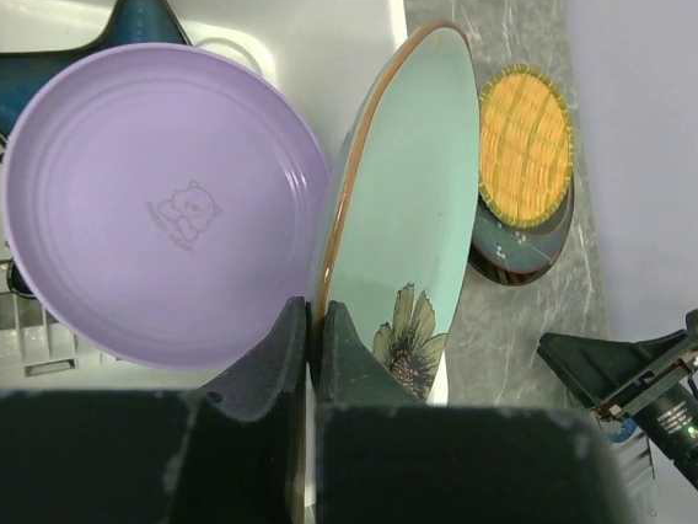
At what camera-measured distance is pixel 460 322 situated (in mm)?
550

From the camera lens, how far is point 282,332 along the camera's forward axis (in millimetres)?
111

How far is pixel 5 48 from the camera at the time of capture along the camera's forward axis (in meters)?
0.309

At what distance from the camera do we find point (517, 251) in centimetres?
55.6

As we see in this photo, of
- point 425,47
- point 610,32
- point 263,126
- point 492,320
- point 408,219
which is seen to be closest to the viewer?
point 425,47

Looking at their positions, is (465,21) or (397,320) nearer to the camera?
(397,320)

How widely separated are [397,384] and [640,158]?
29.61 inches

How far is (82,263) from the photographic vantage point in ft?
0.883

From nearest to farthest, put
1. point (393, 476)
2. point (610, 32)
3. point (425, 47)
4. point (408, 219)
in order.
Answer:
point (393, 476) < point (425, 47) < point (408, 219) < point (610, 32)

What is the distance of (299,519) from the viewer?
83 mm

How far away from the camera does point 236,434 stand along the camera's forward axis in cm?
4.3

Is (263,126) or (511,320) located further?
(511,320)

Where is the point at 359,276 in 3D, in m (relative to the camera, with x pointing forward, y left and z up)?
(0.188, -0.004, -0.005)

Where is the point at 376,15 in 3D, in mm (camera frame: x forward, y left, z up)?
(310, -18, 161)

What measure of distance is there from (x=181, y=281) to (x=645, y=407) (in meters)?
0.430

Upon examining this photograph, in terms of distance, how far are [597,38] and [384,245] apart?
702 mm

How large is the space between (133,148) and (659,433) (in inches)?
19.90

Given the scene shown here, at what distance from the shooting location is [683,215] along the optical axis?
25.89 inches

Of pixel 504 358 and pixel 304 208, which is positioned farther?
pixel 504 358

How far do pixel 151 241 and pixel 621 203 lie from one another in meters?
0.685

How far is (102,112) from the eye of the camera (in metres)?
0.275

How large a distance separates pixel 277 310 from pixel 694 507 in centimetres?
75.8

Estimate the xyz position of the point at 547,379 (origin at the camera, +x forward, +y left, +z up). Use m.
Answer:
(0.631, -0.259, -0.153)
